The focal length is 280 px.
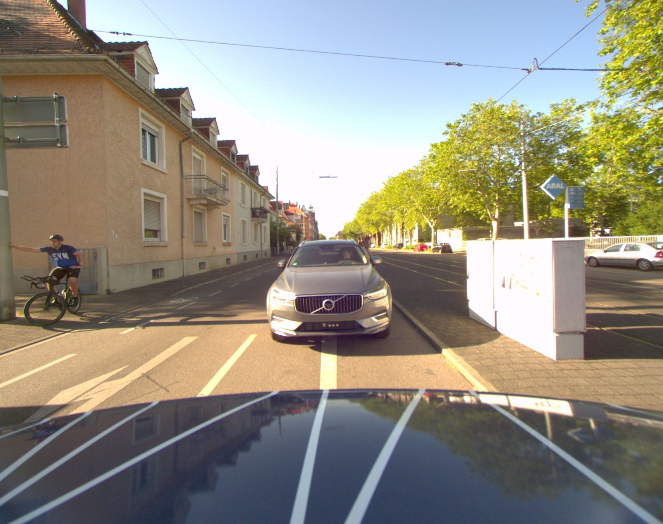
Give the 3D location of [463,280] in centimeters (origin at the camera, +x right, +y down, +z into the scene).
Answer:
(505, 69, 1111)

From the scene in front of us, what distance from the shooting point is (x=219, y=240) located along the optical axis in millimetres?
18547

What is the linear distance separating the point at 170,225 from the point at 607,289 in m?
16.2

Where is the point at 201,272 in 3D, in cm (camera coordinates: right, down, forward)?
(-735, 58, 1586)

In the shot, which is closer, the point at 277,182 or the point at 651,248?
the point at 651,248

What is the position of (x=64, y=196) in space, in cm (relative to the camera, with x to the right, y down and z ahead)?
(-867, -214, 892)

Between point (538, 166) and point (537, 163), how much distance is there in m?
3.32

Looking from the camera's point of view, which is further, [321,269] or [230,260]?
[230,260]

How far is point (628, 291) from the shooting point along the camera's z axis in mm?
8252

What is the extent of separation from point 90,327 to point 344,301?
623 centimetres

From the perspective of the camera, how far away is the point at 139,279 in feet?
34.9

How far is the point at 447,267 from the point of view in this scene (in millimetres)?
16585

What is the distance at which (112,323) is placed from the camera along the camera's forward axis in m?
6.70

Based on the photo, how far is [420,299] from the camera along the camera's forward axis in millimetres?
7843

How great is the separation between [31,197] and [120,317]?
5.81m

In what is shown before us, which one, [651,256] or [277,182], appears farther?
[277,182]

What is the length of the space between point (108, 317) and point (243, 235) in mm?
17869

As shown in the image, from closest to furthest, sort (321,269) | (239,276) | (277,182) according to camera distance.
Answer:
(321,269) → (239,276) → (277,182)

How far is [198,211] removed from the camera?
15.9 m

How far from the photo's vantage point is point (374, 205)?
3014 inches

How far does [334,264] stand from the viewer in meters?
7.24

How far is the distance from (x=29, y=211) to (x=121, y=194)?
2632 mm

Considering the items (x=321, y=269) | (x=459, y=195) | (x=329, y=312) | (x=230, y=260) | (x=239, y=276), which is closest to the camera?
(x=329, y=312)
